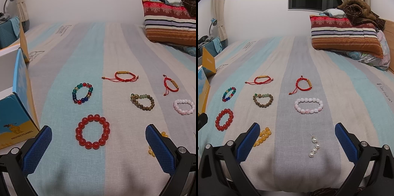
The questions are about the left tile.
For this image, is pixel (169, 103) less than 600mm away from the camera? yes
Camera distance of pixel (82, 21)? about 104cm
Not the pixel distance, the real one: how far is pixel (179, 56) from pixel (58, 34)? about 92cm
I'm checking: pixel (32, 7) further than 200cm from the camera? no
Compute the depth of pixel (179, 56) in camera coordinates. about 57cm
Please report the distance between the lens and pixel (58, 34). about 82cm
